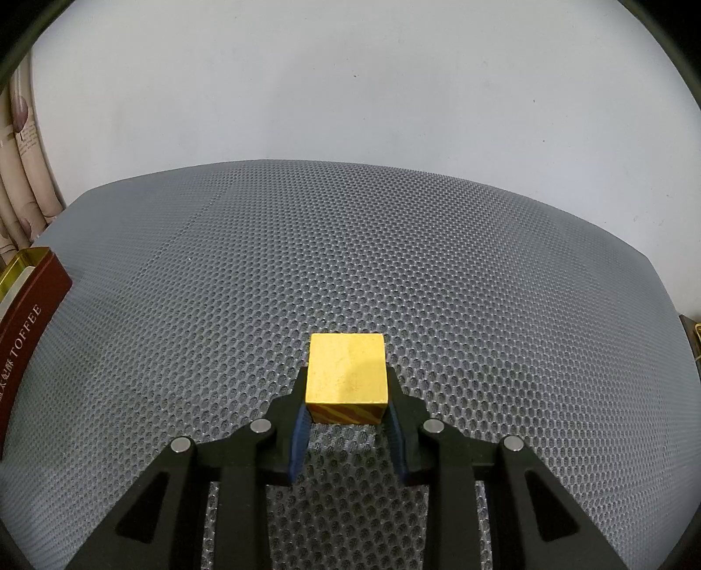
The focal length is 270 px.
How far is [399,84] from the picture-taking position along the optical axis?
240 mm

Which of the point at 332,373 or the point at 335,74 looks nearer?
the point at 332,373

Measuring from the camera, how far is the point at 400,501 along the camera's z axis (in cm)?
10.4

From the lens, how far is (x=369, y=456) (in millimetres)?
119

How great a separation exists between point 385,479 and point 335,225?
7.96 inches

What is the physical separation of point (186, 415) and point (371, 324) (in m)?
0.13

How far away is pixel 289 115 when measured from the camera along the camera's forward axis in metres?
0.29

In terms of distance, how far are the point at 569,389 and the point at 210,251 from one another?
30.6 centimetres

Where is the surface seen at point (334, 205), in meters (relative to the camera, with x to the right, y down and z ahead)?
(-0.017, -0.096, 0.256)

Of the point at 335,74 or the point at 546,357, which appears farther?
the point at 335,74

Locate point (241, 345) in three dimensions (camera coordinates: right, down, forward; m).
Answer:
(-0.069, 0.027, 0.159)

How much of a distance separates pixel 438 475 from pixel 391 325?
0.12 metres

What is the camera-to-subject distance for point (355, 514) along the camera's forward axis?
0.327ft

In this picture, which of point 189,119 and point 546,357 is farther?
point 189,119

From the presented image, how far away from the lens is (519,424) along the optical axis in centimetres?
12.5

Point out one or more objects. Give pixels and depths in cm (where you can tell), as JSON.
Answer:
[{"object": "yellow block", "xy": [347, 368], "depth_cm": 10.3}, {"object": "grey mesh table", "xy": [351, 263]}]

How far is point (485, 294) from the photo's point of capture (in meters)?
0.18

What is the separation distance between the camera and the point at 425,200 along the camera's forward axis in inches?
10.54
